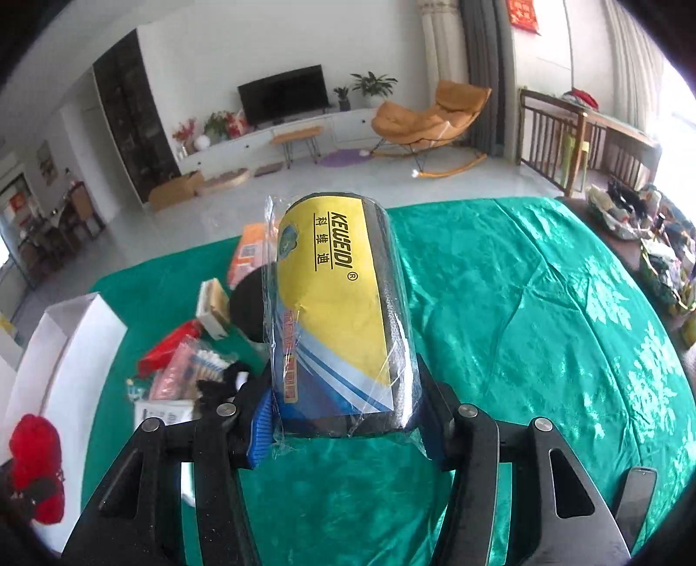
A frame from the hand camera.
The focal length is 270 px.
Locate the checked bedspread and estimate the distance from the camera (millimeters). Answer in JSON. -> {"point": null, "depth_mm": null}
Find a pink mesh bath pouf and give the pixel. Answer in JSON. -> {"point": null}
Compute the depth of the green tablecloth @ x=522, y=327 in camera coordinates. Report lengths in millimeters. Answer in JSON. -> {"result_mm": 279}
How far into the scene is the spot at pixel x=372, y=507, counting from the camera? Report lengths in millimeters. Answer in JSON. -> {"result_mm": 181}
